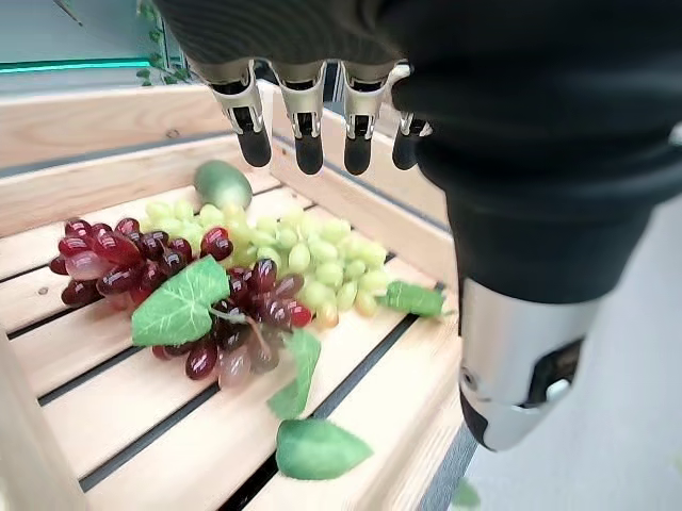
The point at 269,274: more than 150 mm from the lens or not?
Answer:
yes
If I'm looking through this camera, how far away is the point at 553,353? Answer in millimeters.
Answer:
74 mm
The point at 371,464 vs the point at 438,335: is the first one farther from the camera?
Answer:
no
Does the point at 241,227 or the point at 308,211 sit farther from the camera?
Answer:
the point at 308,211
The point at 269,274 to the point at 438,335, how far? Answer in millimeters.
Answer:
163 mm
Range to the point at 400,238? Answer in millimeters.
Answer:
369 mm
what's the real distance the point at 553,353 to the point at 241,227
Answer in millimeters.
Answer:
277 mm
